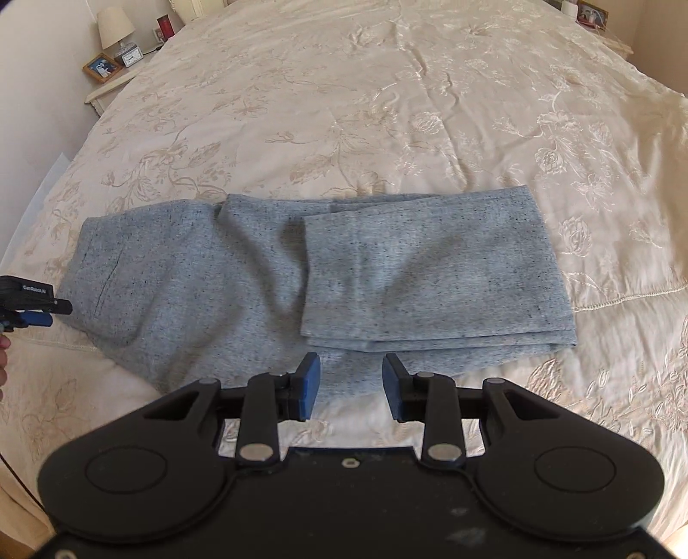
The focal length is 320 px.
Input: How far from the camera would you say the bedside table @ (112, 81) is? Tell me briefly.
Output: The bedside table @ (112, 81) sits about 101 centimeters away.
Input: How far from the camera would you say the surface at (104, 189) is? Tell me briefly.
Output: The surface at (104, 189) sits about 41 centimeters away.
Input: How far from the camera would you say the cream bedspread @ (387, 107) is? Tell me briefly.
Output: The cream bedspread @ (387, 107) sits about 42 centimeters away.
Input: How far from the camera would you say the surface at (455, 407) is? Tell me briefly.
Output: The surface at (455, 407) sits about 7 centimeters away.
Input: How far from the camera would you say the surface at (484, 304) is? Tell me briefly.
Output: The surface at (484, 304) sits about 27 centimeters away.
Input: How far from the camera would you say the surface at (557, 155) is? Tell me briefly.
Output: The surface at (557, 155) sits about 36 centimeters away.
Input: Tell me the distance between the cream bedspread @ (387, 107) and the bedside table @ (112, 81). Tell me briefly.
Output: Estimated: 157 centimeters.
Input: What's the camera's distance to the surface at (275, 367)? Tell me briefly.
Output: 25 centimeters, roughly.
